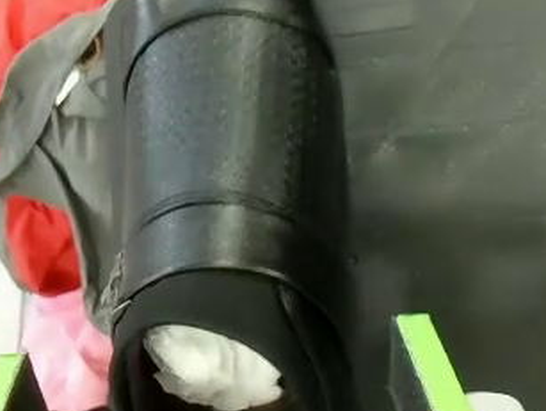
more remote of the stand at x=466, y=136 and the spot at pixel x=230, y=187 - the stand at x=466, y=136
est. distance the spot at pixel x=434, y=374 to the stand at x=466, y=136 - 14.0 centimeters
lens-to-spot at pixel x=495, y=166 distance - 23.6 centimeters
range the spot at pixel x=449, y=116 to the spot at pixel x=376, y=317 - 8.4 centimeters
farther one between the spot at pixel x=449, y=116 and the spot at pixel x=434, y=374 - the spot at pixel x=449, y=116
estimated depth of the spot at pixel x=537, y=70 - 22.8 centimeters
the spot at pixel x=376, y=317 depth estimate - 25.5 centimeters
the spot at pixel x=497, y=50 distance from lens - 23.3 centimeters
